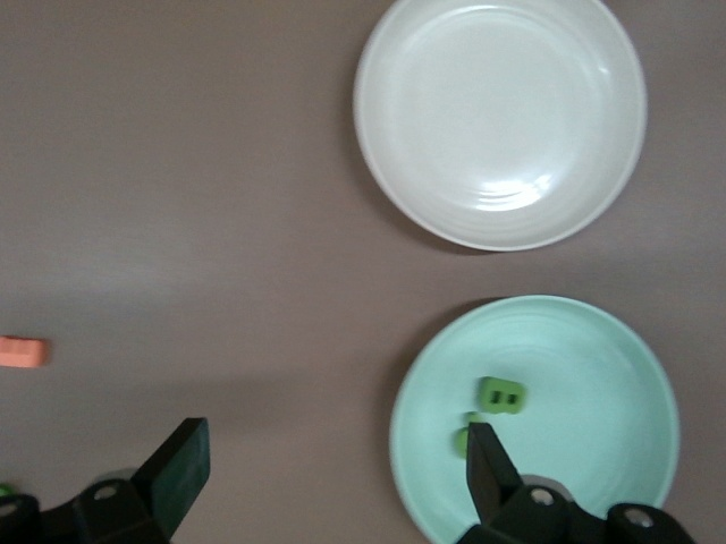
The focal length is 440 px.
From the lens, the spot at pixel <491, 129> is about 31.9 centimetres away.
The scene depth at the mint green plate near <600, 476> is 32.0 centimetres.
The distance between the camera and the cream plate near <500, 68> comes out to 31.8 centimetres.
